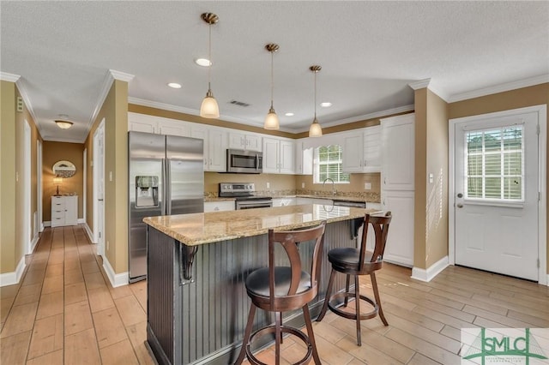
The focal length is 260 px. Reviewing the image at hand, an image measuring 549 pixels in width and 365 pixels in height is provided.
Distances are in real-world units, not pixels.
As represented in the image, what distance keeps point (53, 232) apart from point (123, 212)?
459 cm

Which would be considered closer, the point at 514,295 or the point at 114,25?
the point at 114,25

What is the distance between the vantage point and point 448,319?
2.32 m

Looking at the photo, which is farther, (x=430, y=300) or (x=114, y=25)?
(x=430, y=300)

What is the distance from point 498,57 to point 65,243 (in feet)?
23.5

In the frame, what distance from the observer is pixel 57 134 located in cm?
670

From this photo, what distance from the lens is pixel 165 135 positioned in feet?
11.0

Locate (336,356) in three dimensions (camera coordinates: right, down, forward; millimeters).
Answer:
(441, 1237, 1835)

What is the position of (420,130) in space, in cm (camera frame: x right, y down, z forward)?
(185, -66, 328)

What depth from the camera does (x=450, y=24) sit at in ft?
6.74

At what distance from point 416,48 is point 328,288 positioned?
236 centimetres

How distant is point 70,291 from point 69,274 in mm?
668

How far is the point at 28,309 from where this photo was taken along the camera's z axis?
246 cm

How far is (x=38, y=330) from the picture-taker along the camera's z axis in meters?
2.13

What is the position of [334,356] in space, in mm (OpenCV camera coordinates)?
(431, 1237, 1844)

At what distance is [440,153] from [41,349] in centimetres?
464

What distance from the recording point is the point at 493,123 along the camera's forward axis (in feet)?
11.3

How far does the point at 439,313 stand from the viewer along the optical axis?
2428mm

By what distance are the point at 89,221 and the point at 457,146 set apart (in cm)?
752

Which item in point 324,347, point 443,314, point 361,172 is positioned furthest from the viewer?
point 361,172

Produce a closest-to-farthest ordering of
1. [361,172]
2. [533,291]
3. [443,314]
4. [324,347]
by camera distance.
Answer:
[324,347]
[443,314]
[533,291]
[361,172]

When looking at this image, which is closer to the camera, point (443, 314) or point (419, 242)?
point (443, 314)

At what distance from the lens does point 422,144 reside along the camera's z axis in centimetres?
326
